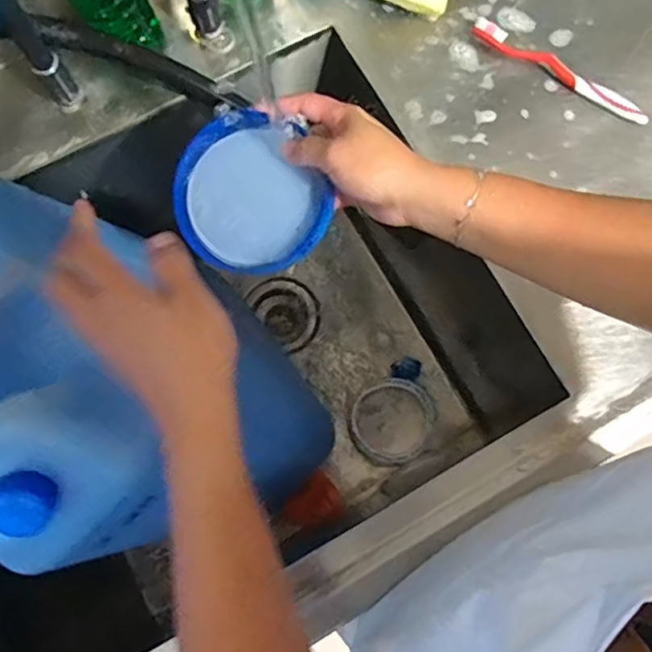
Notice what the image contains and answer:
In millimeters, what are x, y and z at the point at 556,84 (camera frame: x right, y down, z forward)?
(222, -232, 568)

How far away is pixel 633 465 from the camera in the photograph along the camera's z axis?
330 millimetres

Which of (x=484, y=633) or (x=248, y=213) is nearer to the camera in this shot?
(x=484, y=633)

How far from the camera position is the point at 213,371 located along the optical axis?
0.333 m

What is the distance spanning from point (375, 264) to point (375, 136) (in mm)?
480

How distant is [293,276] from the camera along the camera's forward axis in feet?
2.973

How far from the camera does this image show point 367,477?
82.6 centimetres

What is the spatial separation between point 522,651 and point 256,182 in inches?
14.11

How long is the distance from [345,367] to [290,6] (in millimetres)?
471

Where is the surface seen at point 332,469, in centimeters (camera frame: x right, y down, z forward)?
(0.9, 20.2, 83.1)

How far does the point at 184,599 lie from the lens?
1.044ft

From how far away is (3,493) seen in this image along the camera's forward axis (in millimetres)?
386

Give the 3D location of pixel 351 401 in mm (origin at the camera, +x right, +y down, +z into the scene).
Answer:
(37, 109, 855)

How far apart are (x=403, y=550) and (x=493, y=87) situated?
0.435 m

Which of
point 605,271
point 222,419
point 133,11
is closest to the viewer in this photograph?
point 222,419

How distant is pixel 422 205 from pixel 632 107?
29.8cm

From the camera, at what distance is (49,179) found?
612 mm

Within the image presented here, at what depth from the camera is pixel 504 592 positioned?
0.260 meters

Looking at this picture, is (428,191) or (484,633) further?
(428,191)

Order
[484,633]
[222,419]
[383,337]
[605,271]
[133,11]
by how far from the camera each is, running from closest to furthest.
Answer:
[484,633] → [222,419] → [605,271] → [133,11] → [383,337]

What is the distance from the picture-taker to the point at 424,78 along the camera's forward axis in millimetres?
579

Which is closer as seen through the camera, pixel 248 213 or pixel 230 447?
pixel 230 447

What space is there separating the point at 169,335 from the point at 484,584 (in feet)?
0.675
